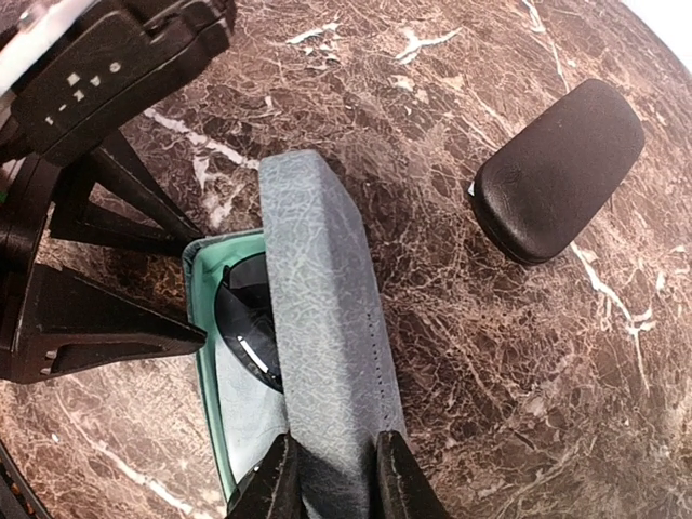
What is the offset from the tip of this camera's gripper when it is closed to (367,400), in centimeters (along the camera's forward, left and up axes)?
(0.1, -0.8, 1.4)

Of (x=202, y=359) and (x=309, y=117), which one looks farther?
(x=309, y=117)

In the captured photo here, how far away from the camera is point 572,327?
17.8 centimetres

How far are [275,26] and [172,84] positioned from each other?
199mm

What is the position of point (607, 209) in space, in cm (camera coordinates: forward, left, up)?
(19.9, -18.0, 3.4)

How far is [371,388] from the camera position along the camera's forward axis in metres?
0.10

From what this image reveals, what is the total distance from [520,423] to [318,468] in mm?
135

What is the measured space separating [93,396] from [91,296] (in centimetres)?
9.8

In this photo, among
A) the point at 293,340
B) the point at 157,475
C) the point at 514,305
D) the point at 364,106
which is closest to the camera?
the point at 293,340

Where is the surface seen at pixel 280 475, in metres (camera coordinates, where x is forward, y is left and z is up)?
(0.070, 0.012, -0.046)

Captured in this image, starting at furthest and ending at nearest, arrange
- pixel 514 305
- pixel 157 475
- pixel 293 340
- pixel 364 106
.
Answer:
pixel 364 106, pixel 514 305, pixel 157 475, pixel 293 340

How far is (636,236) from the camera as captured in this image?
0.20 meters

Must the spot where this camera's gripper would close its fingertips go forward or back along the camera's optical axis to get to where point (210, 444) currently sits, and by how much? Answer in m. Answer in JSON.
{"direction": "forward", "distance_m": 0.059}

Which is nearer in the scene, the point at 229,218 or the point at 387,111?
the point at 229,218

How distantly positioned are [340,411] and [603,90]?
9.84 inches

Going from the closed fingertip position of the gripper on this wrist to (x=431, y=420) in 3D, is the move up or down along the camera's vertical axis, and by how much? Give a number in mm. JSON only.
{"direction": "down", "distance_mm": 25}

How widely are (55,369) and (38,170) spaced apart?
7.3 centimetres

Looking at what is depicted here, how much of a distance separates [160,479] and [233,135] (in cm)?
18.4

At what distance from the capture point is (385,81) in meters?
0.21

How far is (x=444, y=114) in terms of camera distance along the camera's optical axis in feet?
0.67

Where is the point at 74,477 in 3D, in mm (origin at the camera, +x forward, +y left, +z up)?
(140, 140, -116)

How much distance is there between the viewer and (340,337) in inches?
3.41

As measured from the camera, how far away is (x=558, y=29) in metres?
0.24

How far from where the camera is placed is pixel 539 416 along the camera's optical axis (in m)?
0.17

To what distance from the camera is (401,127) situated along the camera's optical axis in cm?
20.0

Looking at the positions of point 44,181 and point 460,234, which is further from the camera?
point 460,234

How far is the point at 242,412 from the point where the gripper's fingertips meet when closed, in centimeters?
7.1
